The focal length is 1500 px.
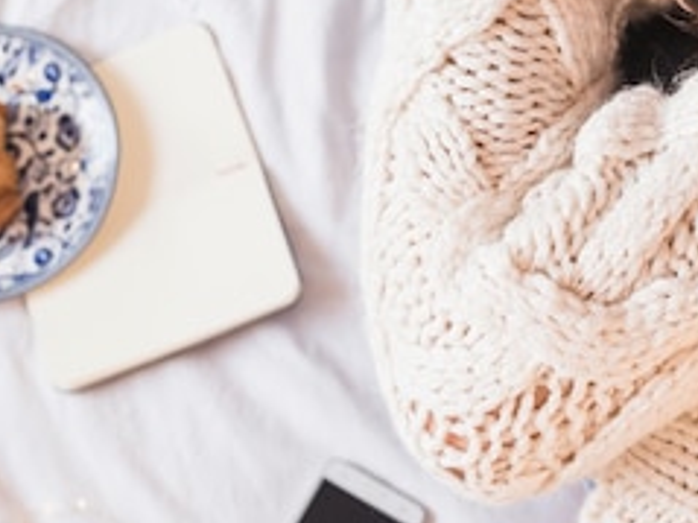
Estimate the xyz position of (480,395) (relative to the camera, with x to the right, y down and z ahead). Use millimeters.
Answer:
(54, 55, 612)

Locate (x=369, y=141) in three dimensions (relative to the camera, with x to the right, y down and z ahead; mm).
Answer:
(9, -54, 669)

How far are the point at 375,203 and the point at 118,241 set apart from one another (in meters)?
0.36

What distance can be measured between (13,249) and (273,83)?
20 cm

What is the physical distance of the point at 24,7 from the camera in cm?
103

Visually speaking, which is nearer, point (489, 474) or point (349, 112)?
point (489, 474)

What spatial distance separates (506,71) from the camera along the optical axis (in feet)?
2.02

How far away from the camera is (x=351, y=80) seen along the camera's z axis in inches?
38.6

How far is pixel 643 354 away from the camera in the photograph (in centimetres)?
57

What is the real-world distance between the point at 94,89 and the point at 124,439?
23cm

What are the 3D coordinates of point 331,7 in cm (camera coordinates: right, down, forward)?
(-1, -17, 99)

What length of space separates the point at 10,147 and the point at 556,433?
0.51 metres

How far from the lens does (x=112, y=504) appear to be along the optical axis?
37.1 inches

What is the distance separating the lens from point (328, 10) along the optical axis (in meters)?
0.99

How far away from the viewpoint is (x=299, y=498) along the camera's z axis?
936 millimetres

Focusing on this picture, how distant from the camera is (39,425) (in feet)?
3.15

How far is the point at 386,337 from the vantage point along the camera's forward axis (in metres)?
0.66

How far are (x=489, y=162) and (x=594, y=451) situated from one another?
0.42 feet

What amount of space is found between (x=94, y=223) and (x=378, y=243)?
14.3 inches

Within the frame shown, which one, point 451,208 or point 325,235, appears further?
point 325,235

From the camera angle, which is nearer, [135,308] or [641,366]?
[641,366]
